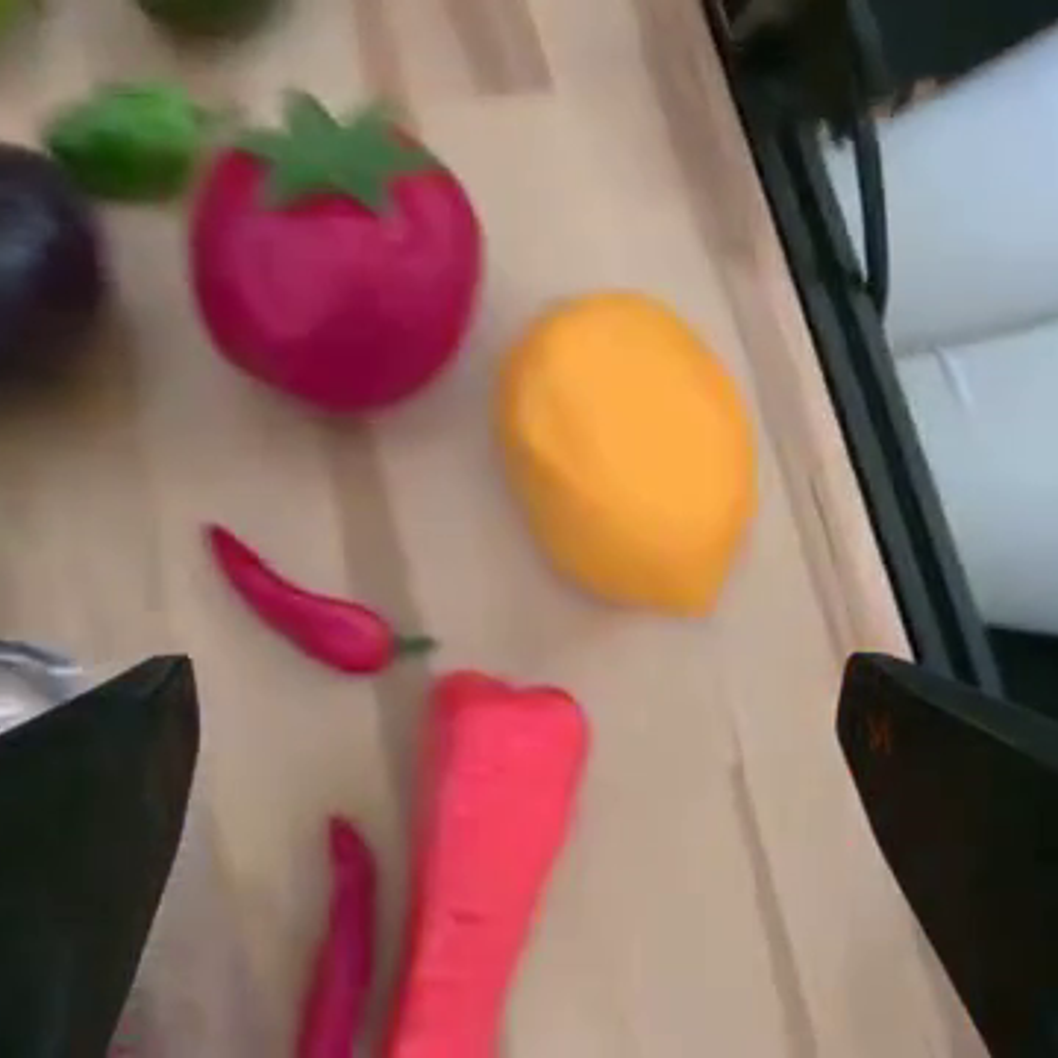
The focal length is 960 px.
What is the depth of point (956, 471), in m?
0.47
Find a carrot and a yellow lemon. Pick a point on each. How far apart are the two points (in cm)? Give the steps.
Carrot: at (504, 765), depth ≈ 20.2 cm
Yellow lemon: at (621, 421), depth ≈ 20.4 cm
Offset across the image ≈ 7.7 cm
Depth offset = 20.4 - 20.2 = 0.2 cm
Total distance = √(offset across the image² + depth offset²) = √(7.7² + 0.2²) = 7.7 cm
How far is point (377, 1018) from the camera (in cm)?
21.5
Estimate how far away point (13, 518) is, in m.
0.23
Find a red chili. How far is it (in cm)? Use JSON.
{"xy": [336, 630], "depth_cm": 22.6}
